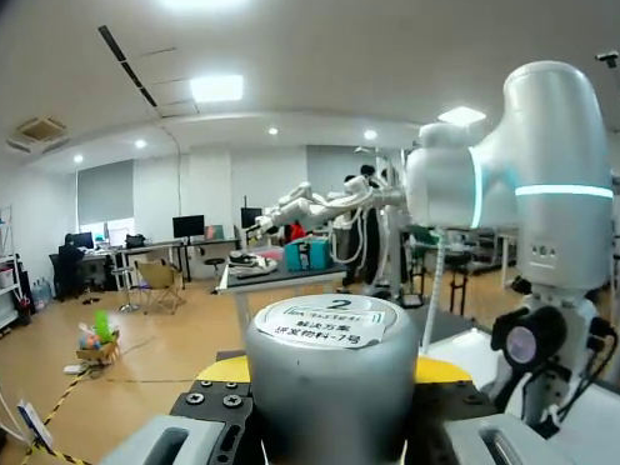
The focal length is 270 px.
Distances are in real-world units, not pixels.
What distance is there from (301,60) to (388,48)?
87.1 centimetres

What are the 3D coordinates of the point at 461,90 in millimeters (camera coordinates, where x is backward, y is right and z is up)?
(-2677, 1912, 1900)

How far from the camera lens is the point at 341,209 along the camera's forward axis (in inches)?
60.14

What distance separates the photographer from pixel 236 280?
1384 millimetres

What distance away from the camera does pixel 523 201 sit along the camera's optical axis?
16.4 cm

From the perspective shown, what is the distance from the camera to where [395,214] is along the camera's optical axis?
220.7cm

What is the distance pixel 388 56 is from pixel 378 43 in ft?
0.96

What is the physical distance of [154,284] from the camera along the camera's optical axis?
293.5cm

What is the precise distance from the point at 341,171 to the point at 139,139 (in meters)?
3.88

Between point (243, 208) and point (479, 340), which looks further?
point (243, 208)

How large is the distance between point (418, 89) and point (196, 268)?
15.050 feet

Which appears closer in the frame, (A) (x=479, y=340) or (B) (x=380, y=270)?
(A) (x=479, y=340)

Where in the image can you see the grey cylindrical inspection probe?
(330, 415)

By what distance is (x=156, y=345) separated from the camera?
207.3 centimetres

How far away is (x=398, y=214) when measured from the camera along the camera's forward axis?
2.21 metres

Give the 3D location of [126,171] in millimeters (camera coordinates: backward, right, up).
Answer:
(-4312, -3722, 1244)

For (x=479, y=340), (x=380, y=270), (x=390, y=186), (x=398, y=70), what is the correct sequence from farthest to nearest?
(x=398, y=70) > (x=380, y=270) > (x=390, y=186) > (x=479, y=340)

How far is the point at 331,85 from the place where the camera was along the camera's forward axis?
9.598 ft
